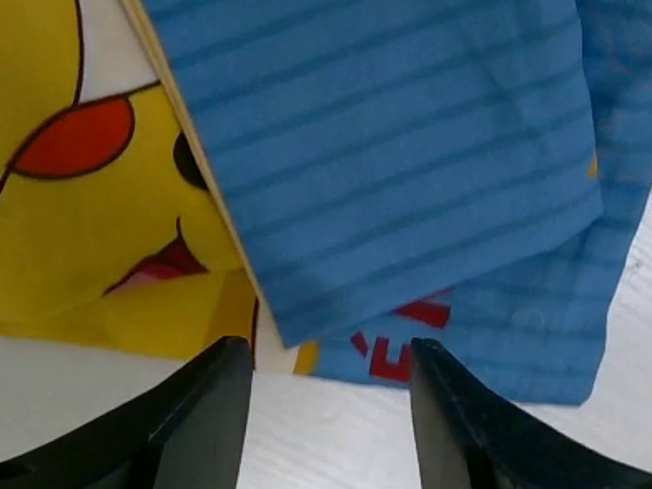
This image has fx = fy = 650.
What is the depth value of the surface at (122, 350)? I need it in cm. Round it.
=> 18 cm.
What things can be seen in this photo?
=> Folded printed cloth, white surface, two black gripper fingers
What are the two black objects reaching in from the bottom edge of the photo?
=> They are the fingers of the gripper.
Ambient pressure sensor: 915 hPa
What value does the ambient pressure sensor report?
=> 915 hPa
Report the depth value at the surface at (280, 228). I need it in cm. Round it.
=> 17 cm.
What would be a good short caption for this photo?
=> A robot gripper hovers over a folded cloth with a cartoon print on a white surface.
